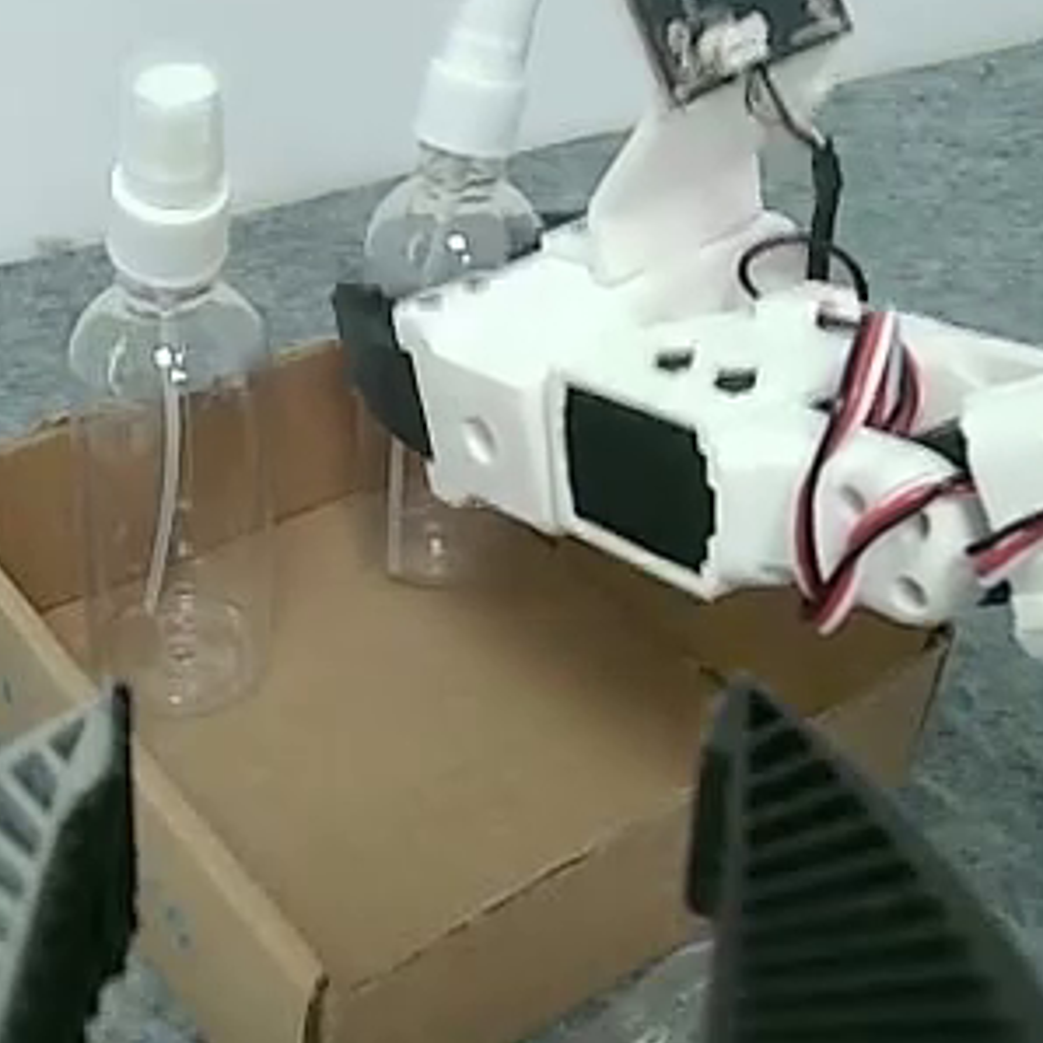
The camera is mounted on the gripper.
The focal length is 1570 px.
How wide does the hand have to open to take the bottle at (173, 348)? 37 millimeters
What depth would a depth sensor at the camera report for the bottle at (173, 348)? 299 millimeters
